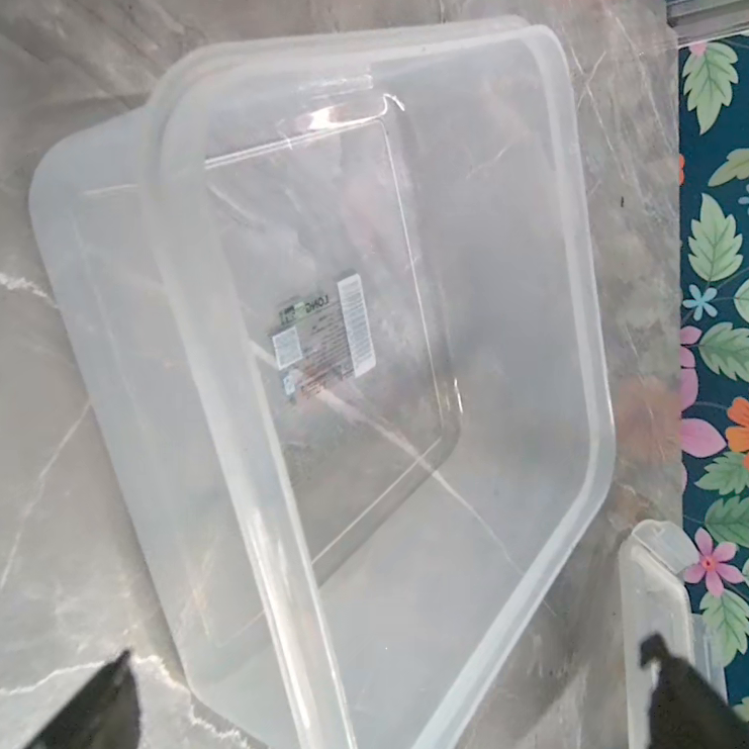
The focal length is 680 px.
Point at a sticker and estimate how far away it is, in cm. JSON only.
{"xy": [322, 340], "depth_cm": 24.3}
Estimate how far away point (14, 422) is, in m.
0.161
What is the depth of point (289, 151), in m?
0.231
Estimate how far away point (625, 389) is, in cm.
49.0
